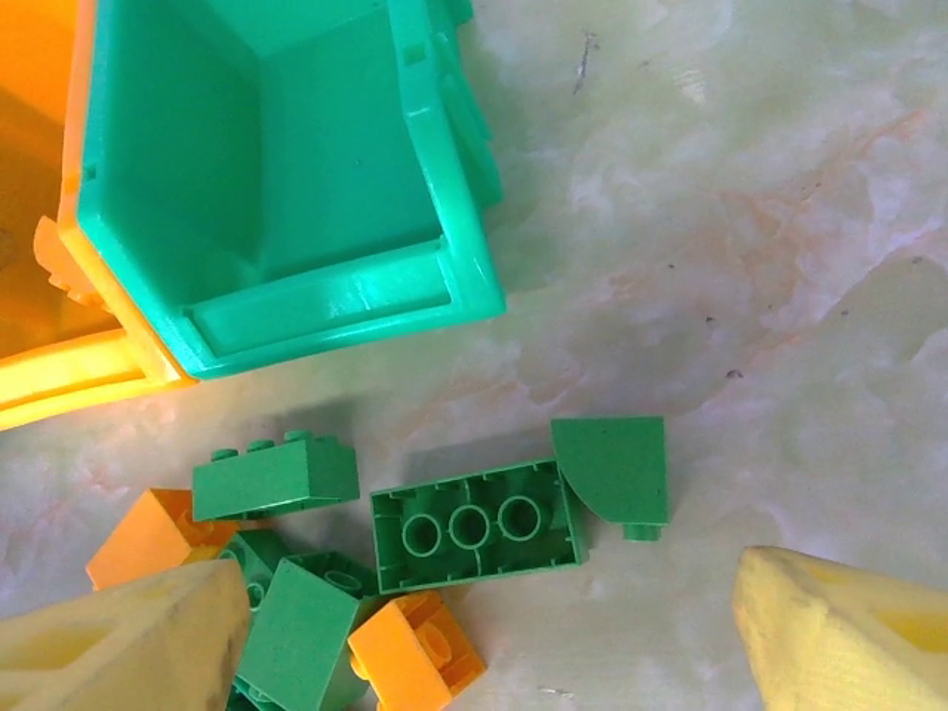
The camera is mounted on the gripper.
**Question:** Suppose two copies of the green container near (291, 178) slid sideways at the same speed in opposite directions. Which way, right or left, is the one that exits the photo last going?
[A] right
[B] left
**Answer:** [A] right

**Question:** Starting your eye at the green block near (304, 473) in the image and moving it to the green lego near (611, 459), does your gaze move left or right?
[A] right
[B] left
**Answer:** [A] right

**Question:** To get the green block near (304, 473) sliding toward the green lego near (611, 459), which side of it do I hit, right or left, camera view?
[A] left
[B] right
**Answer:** [A] left

